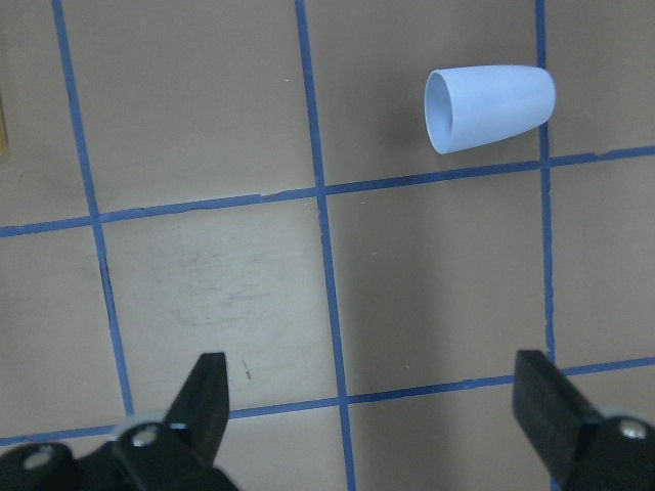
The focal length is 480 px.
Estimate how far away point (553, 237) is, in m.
0.526
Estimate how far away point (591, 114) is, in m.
0.507
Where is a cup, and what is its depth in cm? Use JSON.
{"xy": [478, 106], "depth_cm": 42.9}
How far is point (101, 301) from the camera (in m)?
0.523
